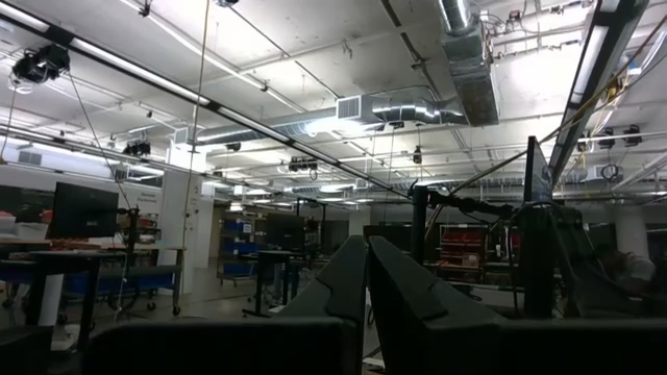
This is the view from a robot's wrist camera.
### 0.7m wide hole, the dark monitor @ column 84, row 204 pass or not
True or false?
True

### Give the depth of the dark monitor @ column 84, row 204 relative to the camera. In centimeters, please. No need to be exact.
276

